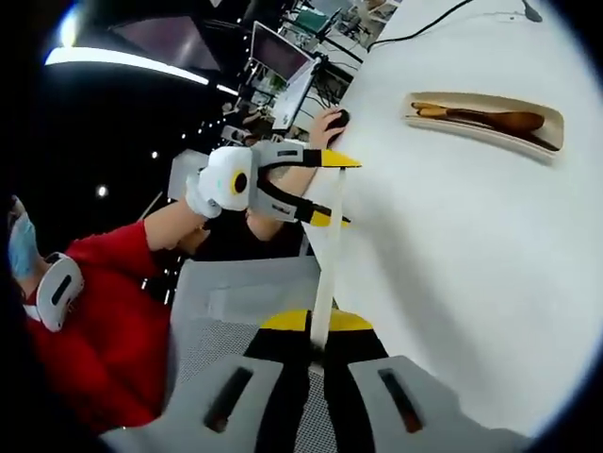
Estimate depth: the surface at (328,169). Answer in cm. The depth of the surface at (328,169) is 46.7cm.
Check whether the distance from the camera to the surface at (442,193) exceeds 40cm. No
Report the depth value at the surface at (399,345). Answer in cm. In this image, the depth of the surface at (399,345) is roughly 17.5cm.
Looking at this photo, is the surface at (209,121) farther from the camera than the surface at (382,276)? Yes
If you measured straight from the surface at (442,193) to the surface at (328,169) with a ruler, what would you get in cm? The vector from the surface at (442,193) to the surface at (328,169) has a length of 31.2cm.
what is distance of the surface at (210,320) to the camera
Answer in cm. The surface at (210,320) appears at a camera distance of 25.5cm.
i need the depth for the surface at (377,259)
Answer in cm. The surface at (377,259) appears at a camera distance of 25.4cm.
